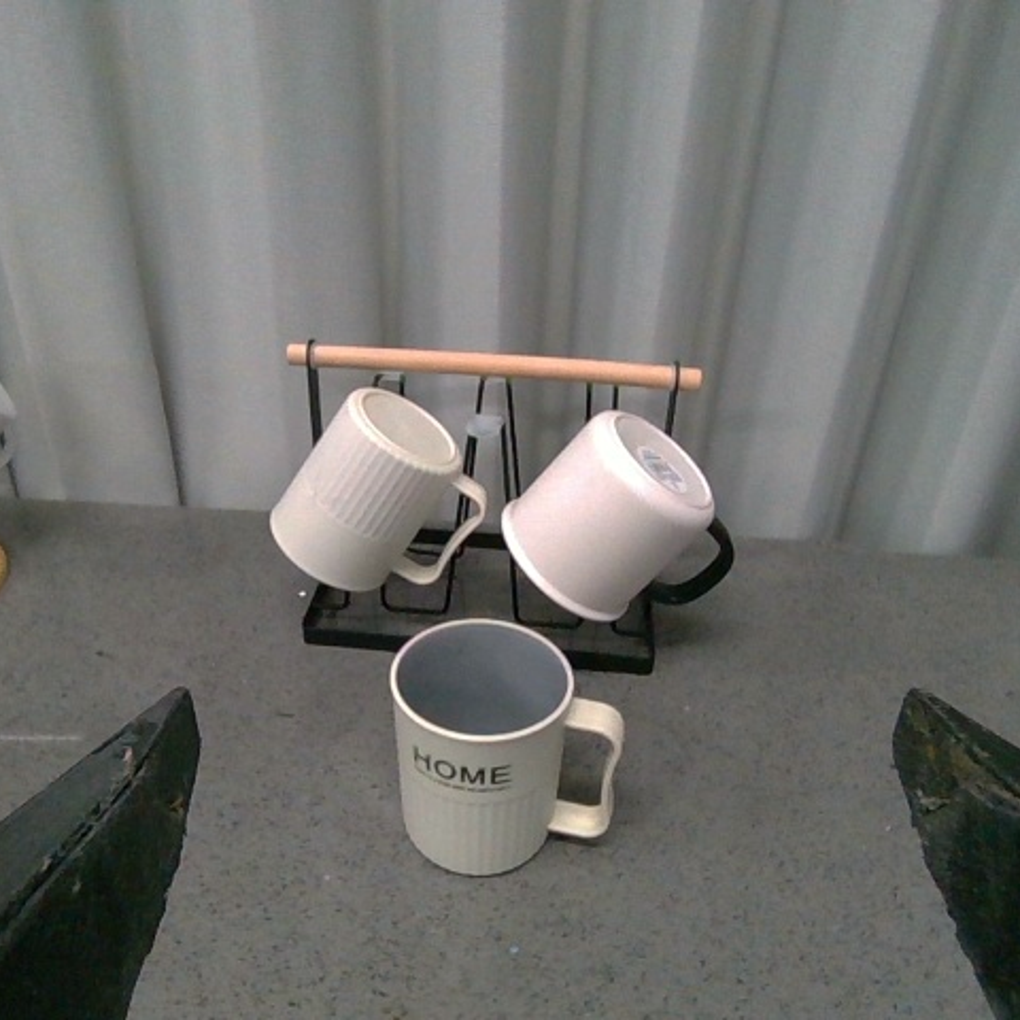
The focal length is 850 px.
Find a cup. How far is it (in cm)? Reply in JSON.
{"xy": [481, 772], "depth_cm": 36.3}
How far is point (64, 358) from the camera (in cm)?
63.6
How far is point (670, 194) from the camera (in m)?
0.56
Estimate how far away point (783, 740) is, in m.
0.49
